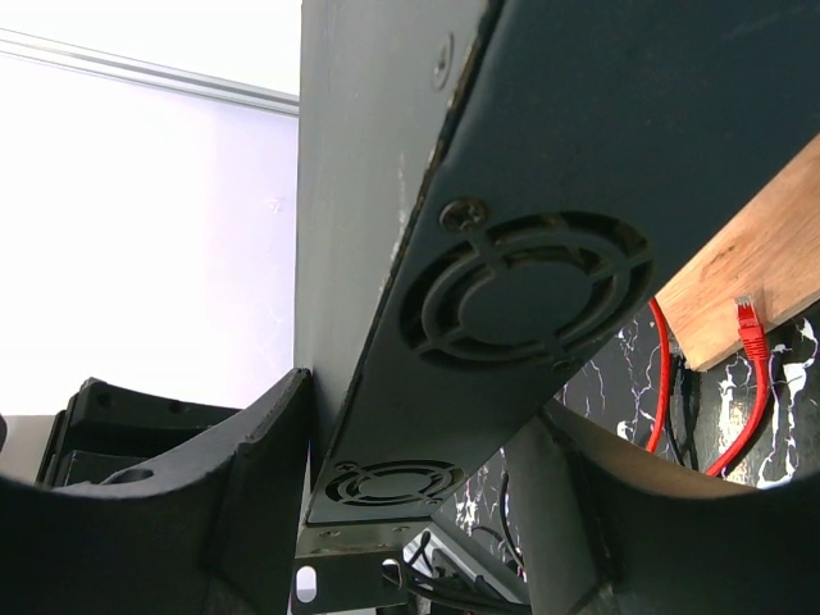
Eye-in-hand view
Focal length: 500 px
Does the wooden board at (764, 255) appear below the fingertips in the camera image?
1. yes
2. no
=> 2.
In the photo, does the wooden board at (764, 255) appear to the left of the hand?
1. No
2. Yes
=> 1.
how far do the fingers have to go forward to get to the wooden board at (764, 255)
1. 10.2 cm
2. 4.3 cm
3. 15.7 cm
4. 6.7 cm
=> 3.
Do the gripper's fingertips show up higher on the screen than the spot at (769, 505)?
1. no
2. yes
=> 2.
